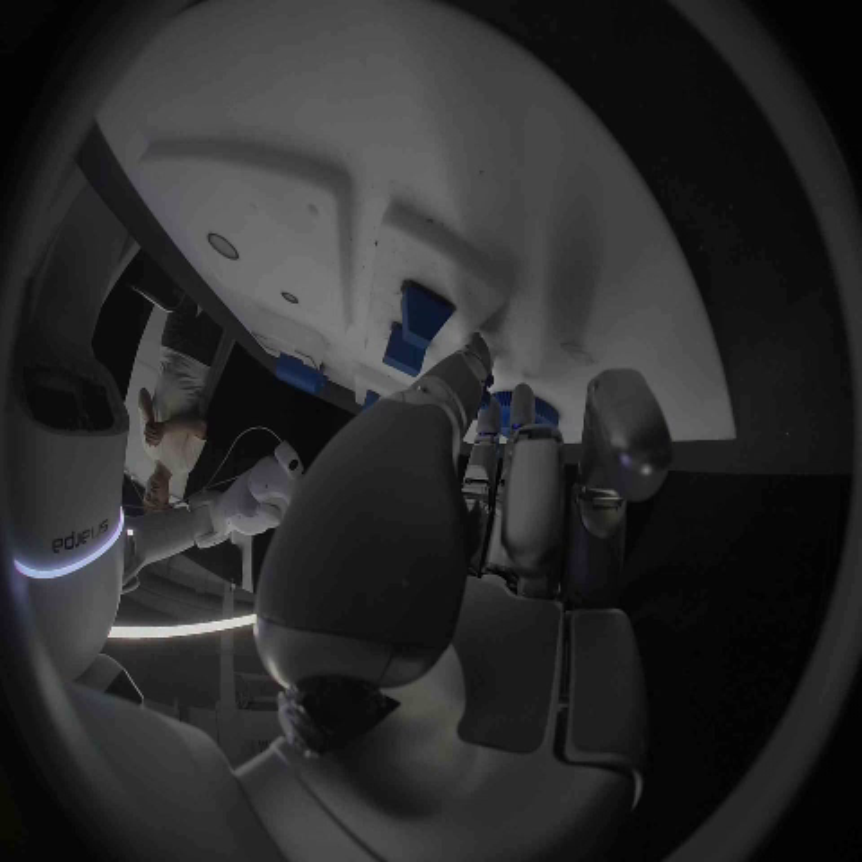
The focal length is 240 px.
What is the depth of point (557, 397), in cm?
14.2
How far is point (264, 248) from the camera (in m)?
0.087
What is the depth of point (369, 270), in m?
0.101
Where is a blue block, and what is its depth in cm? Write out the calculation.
Location: (399, 354)
Endpoints: (388, 342), (422, 358)
Size in the image = √((422 - 388)² + (358 - 342)²) = 38 px
True size ≈ 1.9 cm
Depth = focal length × true size / size in the image = 240 × 1.9 / 38 = 12.0 cm
